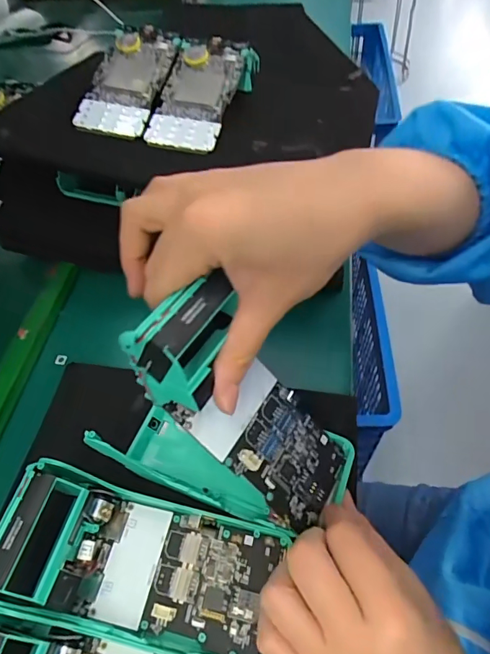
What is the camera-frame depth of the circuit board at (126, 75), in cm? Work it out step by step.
Edge pixels: (150, 26), (104, 134)
True span parallel to the image plane ≈ 11.1 cm
Span in pixels = √((150 − 104)² + (134 − 26)²) = 117 px
Focal length ≈ 440 px
Depth = focal length × true span / span in pixels = 440 × 11.1 / 117 = 41.7 cm
